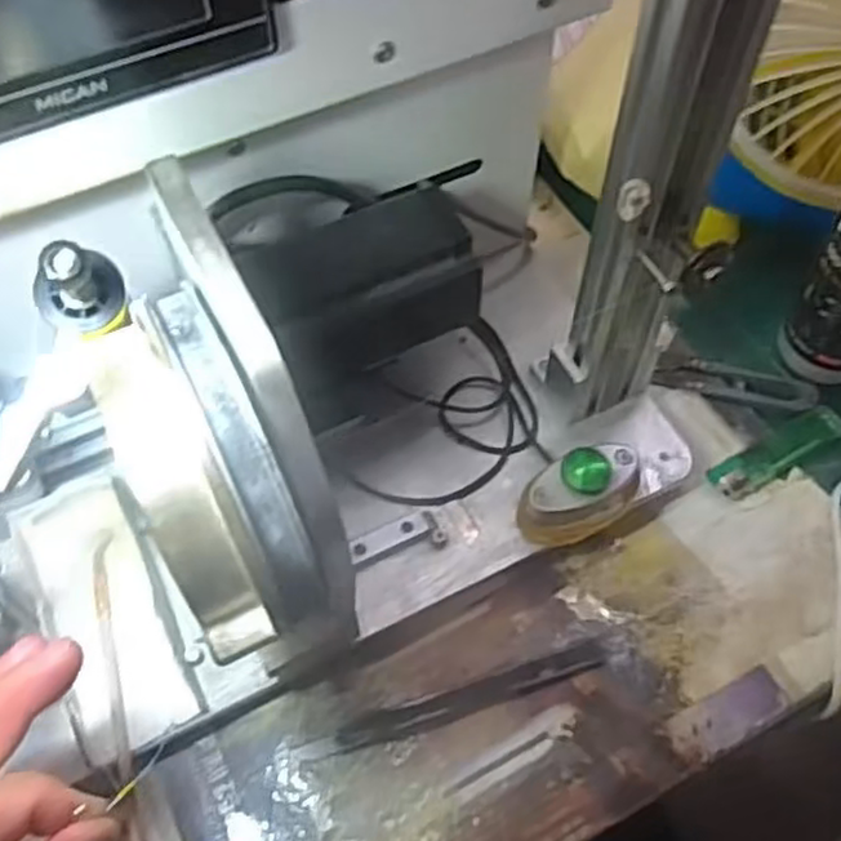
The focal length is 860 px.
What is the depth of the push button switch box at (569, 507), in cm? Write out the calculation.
Opposite edges: (522, 536), (637, 455)
Physical span across the line of sight ≈ 6.7 cm
Apparent span = √((637 − 522)² + (536 − 455)²) = 141 px
Depth = focal length × physical span ÷ apparent span = 860 × 6.7 ÷ 141 = 40.9 cm
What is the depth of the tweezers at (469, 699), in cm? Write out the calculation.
Opposite edges: (298, 755), (607, 651)
Physical span across the line of sight ≈ 14.9 cm
Apparent span = √((607 − 298)² + (755 − 651)²) = 326 px
Depth = focal length × physical span ÷ apparent span = 860 × 14.9 ÷ 326 = 39.3 cm
